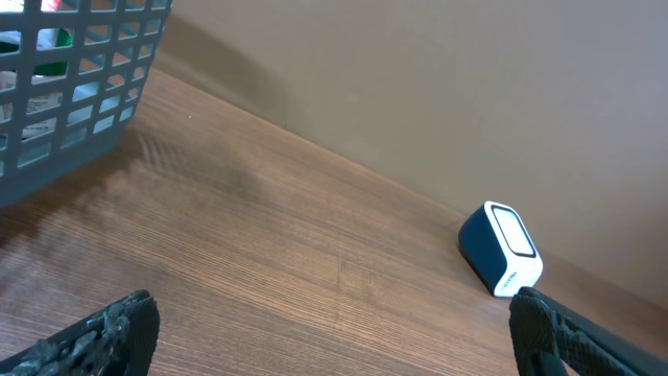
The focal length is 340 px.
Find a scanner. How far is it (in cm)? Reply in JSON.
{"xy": [501, 249], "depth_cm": 46.7}
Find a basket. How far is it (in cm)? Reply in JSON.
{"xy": [72, 94], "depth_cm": 24.2}
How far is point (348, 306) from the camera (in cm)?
33.5
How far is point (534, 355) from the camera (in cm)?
7.6
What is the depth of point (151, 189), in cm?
34.1
